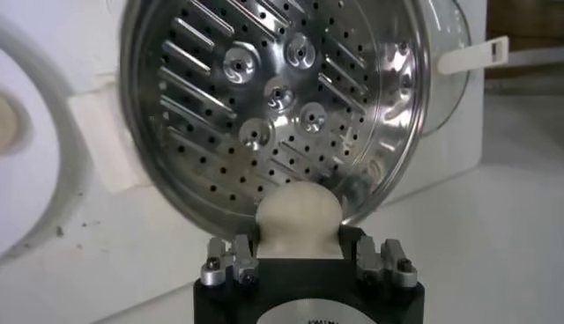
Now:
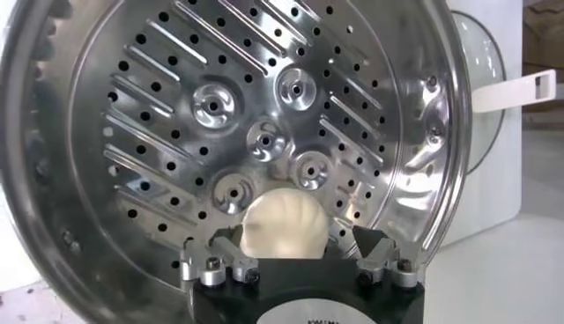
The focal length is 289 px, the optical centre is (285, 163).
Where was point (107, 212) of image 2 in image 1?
[163, 148]
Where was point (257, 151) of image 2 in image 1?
[272, 102]
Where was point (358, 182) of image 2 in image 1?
[347, 127]
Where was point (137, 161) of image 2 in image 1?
[183, 108]
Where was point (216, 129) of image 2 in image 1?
[241, 84]
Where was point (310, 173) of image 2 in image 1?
[311, 119]
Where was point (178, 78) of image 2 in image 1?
[212, 44]
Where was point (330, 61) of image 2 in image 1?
[326, 30]
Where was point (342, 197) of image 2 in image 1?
[335, 138]
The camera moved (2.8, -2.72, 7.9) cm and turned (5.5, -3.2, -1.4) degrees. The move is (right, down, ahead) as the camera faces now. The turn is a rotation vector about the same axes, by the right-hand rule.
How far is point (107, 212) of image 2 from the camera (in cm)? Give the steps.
In image 1: (163, 148)
Lens distortion: small
With the camera's turn undone = (163, 148) rotated by (-5.5, 3.2, 1.4) degrees = (182, 173)
Shift in x = 182 − 107 = 75 px
Pixels from centre = 182 − 285 = -103 px
Depth = (focal length × move right − pixels from centre × move ahead) / shift = (289 × 2.8 − (-103) × 7.9) / 75 = (809.2 − (-813.7)) / 75 = 1622.9 / 75 = 21.6 cm
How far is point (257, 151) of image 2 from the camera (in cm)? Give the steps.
In image 1: (272, 102)
Lens distortion: small
With the camera's turn undone = (272, 102) rotated by (-5.5, 3.2, 1.4) degrees = (289, 130)
Shift in x = 289 − 257 = 32 px
Pixels from centre = 289 − 285 = 4 px
Depth = (focal length × move right − pixels from centre × move ahead) / shift = (289 × 2.8 − 4 × 7.9) / 32 = (809.2 − 31.6) / 32 = 777.6 / 32 = 24.3 cm
